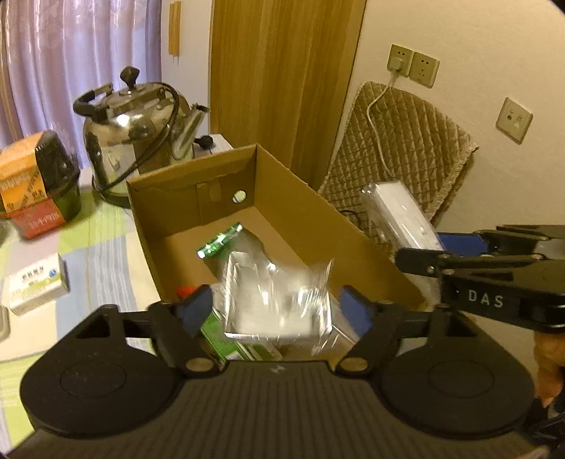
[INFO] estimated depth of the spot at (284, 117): 779 mm.
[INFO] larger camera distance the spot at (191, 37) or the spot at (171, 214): The spot at (191, 37).
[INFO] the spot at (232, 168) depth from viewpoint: 402 mm.
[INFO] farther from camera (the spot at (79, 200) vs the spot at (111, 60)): The spot at (111, 60).
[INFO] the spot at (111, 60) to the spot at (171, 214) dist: 1179 mm.
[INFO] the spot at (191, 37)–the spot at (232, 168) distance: 547 mm.
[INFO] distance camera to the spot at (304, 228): 377 mm.
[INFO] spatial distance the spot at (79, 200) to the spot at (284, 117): 622 mm.
